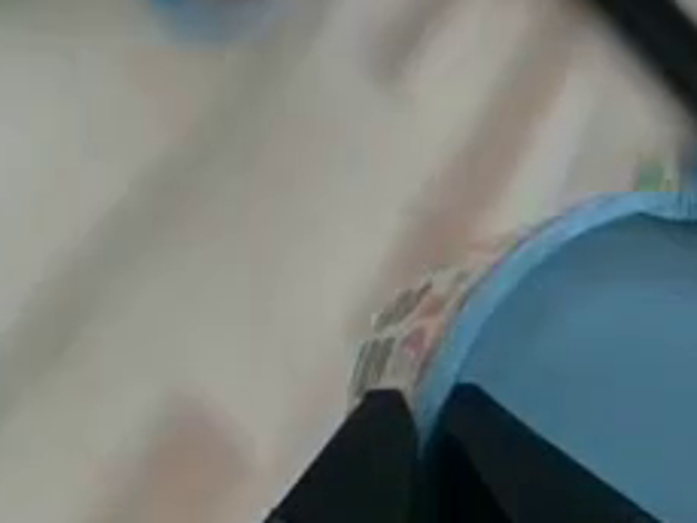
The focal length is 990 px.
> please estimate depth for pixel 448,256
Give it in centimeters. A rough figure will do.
Roughly 54 centimeters from the viewpoint.
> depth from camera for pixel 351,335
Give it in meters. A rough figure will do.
Looks like 0.48 meters.
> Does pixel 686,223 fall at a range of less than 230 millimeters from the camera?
Yes.
